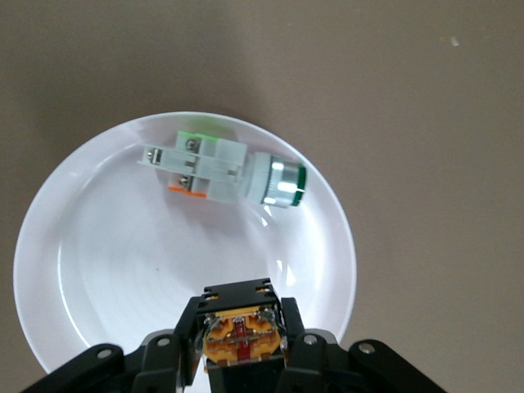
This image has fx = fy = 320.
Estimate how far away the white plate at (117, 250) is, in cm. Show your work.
True span: about 17.7 cm
Edges: (15, 252), (344, 216)
Apparent span = sqrt((344 - 15)^2 + (252 - 216)^2) = 331 px
Distance from the camera = focal length * true span / apparent span = 320 * 17.7 / 331 = 17.1 cm
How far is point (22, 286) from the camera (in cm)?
16.8
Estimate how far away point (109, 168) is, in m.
0.17
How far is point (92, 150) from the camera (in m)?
0.16
